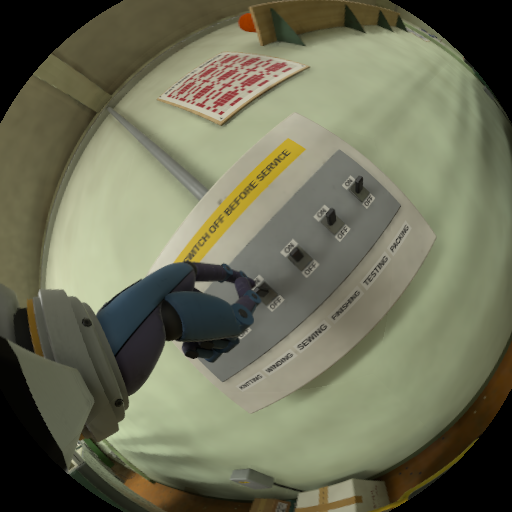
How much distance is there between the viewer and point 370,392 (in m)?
0.28

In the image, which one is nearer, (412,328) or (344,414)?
(412,328)

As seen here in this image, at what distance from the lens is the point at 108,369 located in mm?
33

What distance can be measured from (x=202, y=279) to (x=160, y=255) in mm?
204

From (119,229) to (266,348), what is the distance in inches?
22.26

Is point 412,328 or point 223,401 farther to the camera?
point 223,401

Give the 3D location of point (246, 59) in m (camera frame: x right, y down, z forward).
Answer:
(-0.038, -0.787, 0.368)

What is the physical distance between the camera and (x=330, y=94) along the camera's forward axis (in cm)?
31.5

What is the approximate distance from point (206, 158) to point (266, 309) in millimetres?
383

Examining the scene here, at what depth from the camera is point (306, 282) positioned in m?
0.23

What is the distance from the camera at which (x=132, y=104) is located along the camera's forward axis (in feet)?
1.71

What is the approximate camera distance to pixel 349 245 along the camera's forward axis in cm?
22.3

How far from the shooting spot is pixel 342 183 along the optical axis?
0.741ft

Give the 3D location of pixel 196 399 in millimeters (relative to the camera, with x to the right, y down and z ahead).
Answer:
(-180, 433, 376)

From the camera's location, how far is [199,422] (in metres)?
0.38

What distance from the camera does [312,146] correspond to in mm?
241

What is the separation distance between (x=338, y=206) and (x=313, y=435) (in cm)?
61.6

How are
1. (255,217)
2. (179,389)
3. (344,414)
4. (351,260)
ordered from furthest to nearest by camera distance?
(179,389), (344,414), (255,217), (351,260)

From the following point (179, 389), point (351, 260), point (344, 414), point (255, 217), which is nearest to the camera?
point (351, 260)

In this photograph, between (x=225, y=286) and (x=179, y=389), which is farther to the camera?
(x=179, y=389)

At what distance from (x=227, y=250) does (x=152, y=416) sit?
842mm

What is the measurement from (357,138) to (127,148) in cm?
80.7

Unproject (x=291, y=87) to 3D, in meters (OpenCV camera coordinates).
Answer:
(0.107, -0.509, 0.340)
